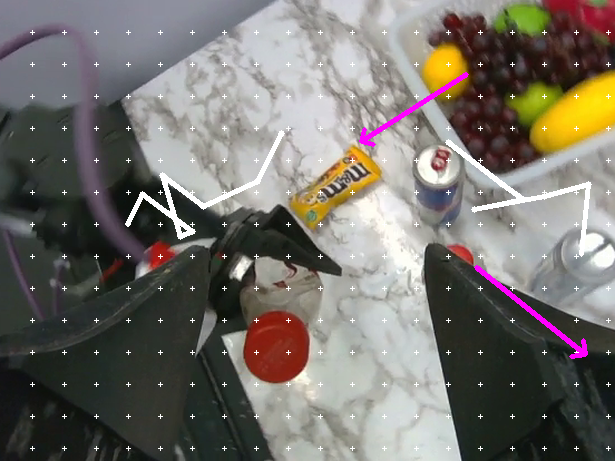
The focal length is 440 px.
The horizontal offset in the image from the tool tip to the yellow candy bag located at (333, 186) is 0.8cm to the right.
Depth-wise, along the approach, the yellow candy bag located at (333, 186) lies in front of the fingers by 29.8cm.
